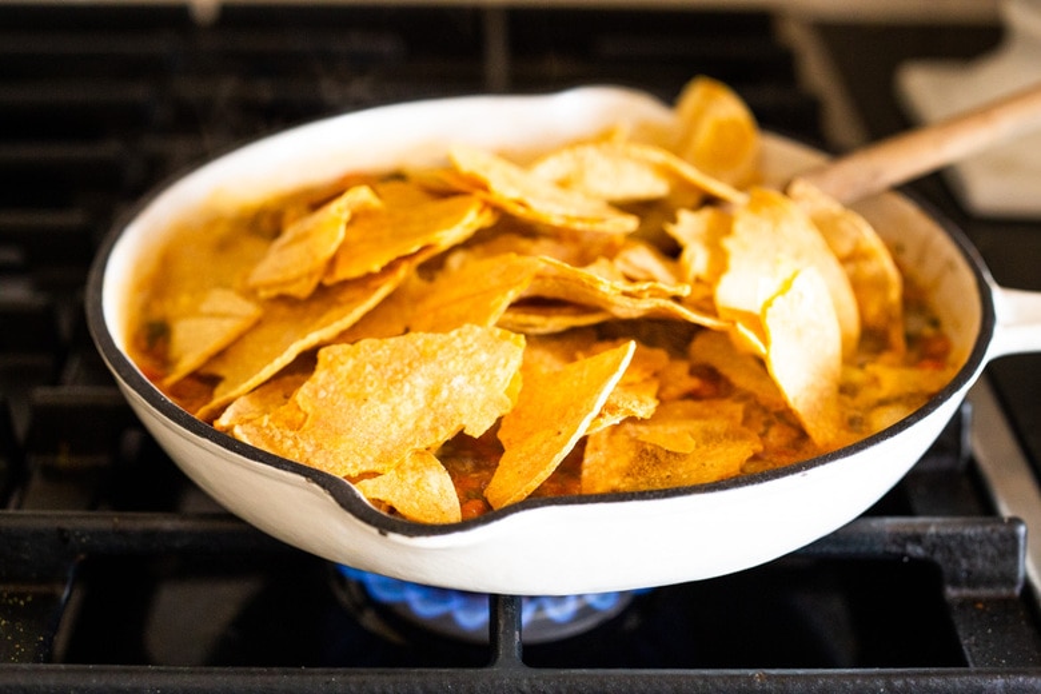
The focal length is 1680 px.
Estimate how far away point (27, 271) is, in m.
0.65
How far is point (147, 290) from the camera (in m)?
0.58
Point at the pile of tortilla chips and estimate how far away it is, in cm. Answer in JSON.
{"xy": [541, 324], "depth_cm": 52.3}
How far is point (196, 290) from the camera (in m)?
0.57
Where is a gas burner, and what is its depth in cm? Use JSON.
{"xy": [473, 607], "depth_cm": 53.9}
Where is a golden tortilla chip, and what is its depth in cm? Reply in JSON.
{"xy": [393, 401], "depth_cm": 48.7}
